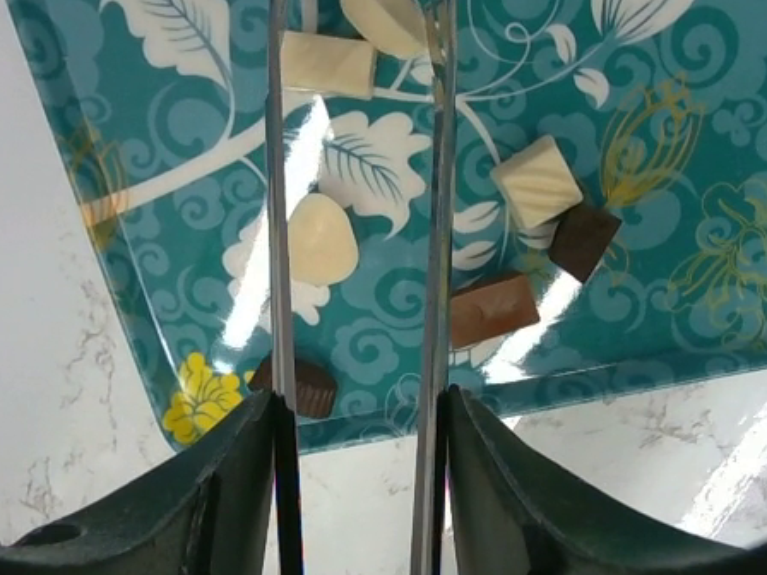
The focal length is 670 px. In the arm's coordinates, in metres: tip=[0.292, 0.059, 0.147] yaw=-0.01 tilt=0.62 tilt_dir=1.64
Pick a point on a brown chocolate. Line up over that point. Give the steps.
Brown chocolate: pixel (490, 308)
Going straight down, the gripper lands at: (380, 285)
Offset right in the image ≈ 0.043 m
Offset up in the image ≈ -0.006 m
Image right, in the arm's axes = (cos(yaw), sin(yaw)) = (cos(-0.01), sin(-0.01)) = (1.000, -0.010)
Image up, in the arm's axes = (-sin(yaw), cos(yaw)) = (0.010, 1.000)
Move = offset right × image right + offset up × image up = 0.043 × (1.000, -0.010) + (-0.006) × (0.010, 1.000) = (0.043, -0.006) m
Goal = tip + move = (0.292, 0.059) + (0.043, -0.006) = (0.335, 0.053) m
Distance to move = √(0.043² + (-0.006)²) = 0.043 m
Lined up to begin with (within 0.02 m)? 0.043 ≥ 0.02, so no
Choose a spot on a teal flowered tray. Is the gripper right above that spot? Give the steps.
Teal flowered tray: pixel (707, 60)
Going straight down, the gripper lands at: (380, 285)
Offset right in the image ≈ 0.120 m
Offset up in the image ≈ 0.085 m
Image right, in the arm's axes = (cos(yaw), sin(yaw)) = (cos(-0.01), sin(-0.01)) = (1.000, -0.010)
Image up, in the arm's axes = (-sin(yaw), cos(yaw)) = (0.010, 1.000)
Move = offset right × image right + offset up × image up = 0.120 × (1.000, -0.010) + 0.085 × (0.010, 1.000) = (0.121, 0.084) m
Goal = tip + move = (0.292, 0.059) + (0.121, 0.084) = (0.413, 0.143) m
Distance to move = √(0.121² + 0.084²) = 0.147 m
Lined up (within 0.02 m)? 0.147 ≥ 0.02, so no
